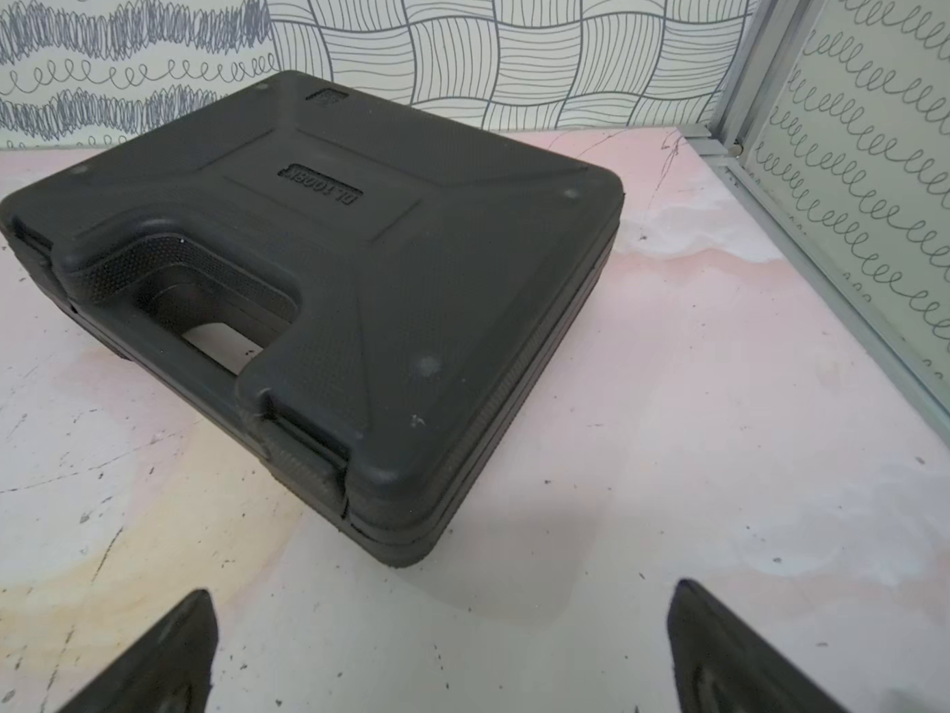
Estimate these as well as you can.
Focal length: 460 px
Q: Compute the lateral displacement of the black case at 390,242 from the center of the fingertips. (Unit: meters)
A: 0.020 m left.
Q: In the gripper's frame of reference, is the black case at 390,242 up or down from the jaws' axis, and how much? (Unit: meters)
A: 0.042 m up.
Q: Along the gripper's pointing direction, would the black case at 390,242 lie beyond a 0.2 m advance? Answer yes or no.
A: No.
